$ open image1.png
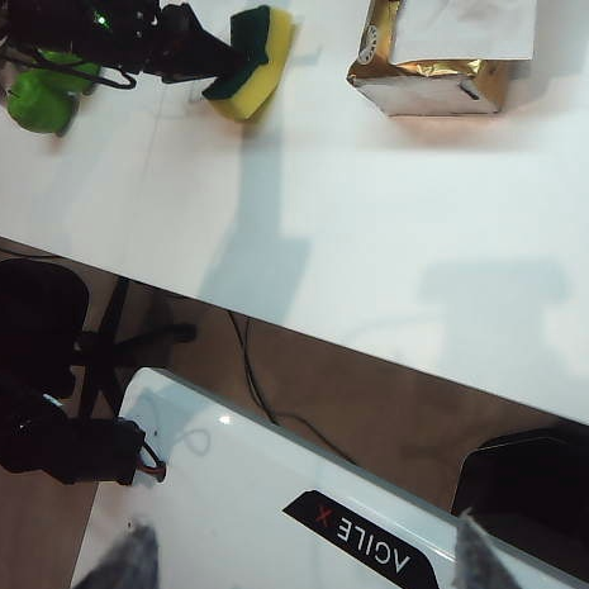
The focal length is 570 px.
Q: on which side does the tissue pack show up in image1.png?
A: Right.
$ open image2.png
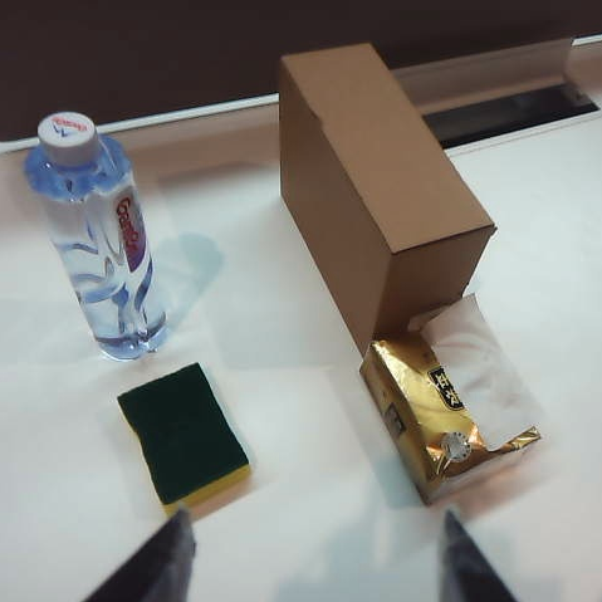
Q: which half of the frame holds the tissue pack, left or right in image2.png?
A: Right.
